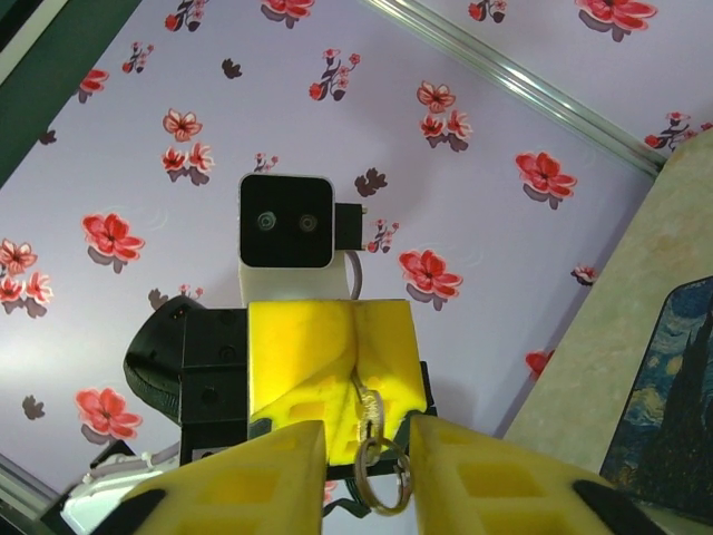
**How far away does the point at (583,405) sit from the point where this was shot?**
0.524 m

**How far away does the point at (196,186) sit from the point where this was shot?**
0.765 m

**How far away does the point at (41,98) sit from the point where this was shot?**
0.828 m

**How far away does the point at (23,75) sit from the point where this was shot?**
0.846 m

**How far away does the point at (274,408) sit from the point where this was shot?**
0.110 m

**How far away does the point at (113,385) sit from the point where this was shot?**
0.724 m

